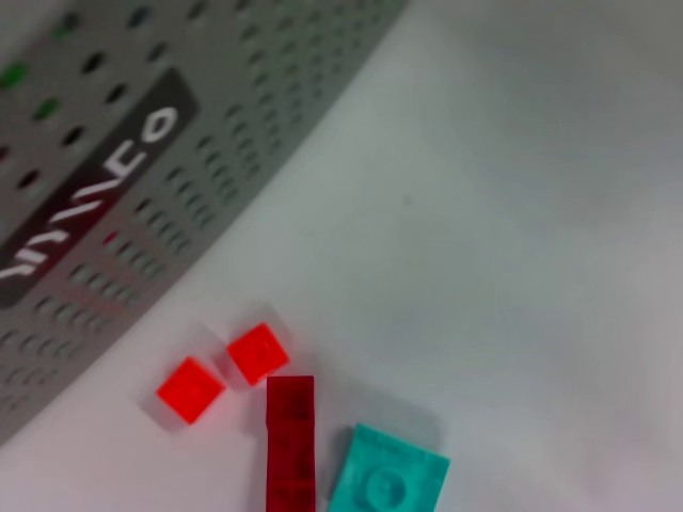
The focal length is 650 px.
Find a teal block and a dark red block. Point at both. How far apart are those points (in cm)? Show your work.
Teal block: at (388, 484), depth: about 20.6 cm
Dark red block: at (289, 444), depth: about 20.8 cm
Difference in the image plane: about 3.4 cm
Depth difference = 20.8 - 20.6 = 0.2 cm
Straight-line distance = sqrt(difference in the image plane^2 + depth difference^2) = sqrt(3.4^2 + 0.2^2) = 3.4 cm
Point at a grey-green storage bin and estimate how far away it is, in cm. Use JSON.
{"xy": [247, 116], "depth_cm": 16.1}
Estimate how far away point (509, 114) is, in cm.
23.8
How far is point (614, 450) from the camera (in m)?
0.219
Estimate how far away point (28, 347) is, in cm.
15.3
